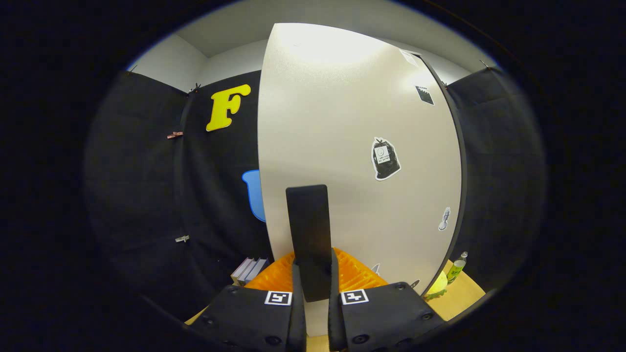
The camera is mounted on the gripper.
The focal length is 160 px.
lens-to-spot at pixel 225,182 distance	25.8 inches
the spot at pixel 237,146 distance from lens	26.0 inches
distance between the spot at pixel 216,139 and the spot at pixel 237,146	5.4 inches
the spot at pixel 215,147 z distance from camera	25.4 inches
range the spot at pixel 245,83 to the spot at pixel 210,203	29.2 inches
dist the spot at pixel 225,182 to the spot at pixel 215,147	8.0 inches
